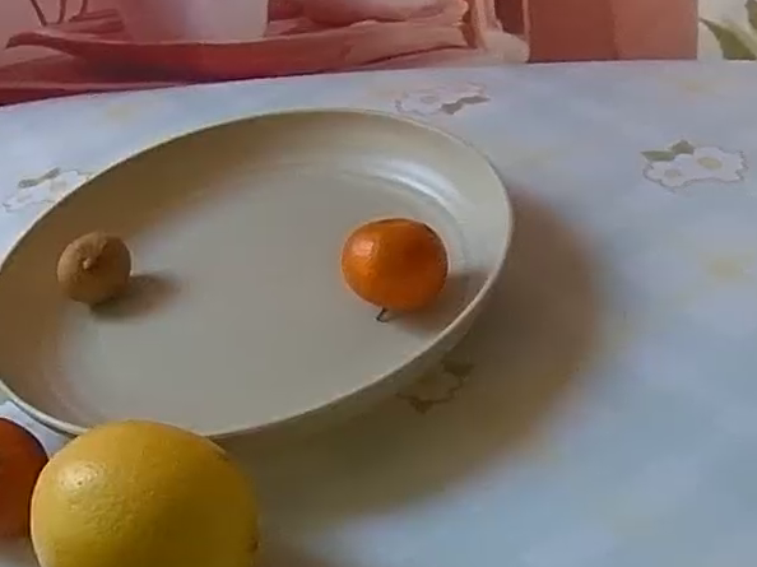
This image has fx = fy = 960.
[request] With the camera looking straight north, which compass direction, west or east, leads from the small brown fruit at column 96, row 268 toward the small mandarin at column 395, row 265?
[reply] East.
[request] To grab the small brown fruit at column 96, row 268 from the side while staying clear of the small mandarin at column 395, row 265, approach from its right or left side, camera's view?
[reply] Left.
